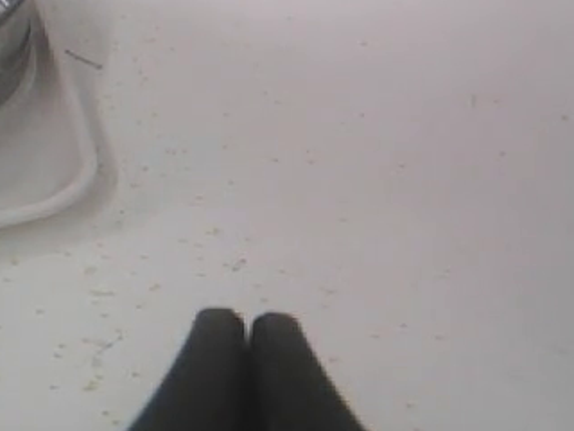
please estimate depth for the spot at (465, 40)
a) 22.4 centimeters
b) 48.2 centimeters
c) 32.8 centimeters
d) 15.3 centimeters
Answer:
b)
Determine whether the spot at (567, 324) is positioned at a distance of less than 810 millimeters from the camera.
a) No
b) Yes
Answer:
b)
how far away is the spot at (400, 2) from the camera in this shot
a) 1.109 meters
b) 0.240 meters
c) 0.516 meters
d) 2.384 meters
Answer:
c)
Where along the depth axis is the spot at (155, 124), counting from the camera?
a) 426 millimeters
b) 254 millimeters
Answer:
a)
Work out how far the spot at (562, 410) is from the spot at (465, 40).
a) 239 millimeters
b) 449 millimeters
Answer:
a)
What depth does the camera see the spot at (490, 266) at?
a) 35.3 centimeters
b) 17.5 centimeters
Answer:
a)
